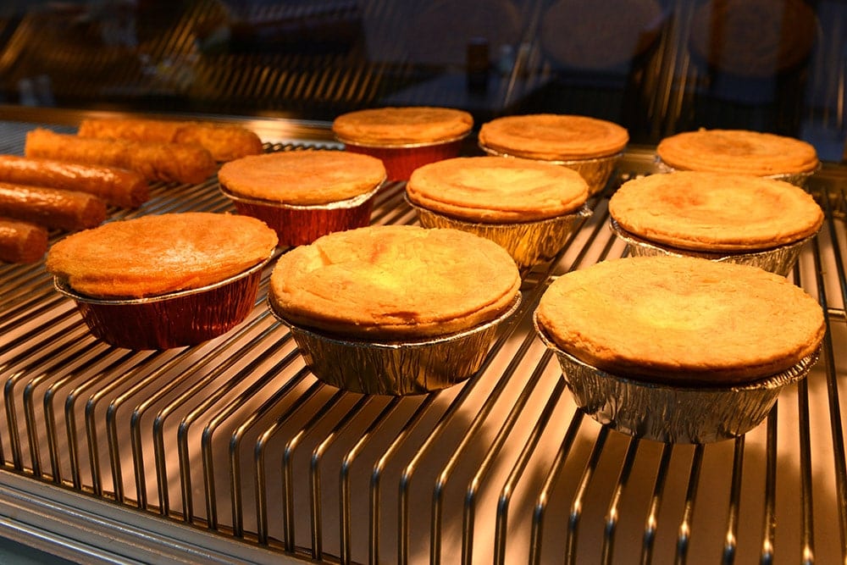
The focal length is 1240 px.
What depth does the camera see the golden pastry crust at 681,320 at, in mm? Around 556 millimetres.
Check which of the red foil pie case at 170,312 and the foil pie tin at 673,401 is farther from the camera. The red foil pie case is further.
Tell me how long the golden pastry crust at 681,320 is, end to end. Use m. 0.128 metres.
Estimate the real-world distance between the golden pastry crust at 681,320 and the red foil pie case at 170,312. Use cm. Just about 25.5 centimetres.
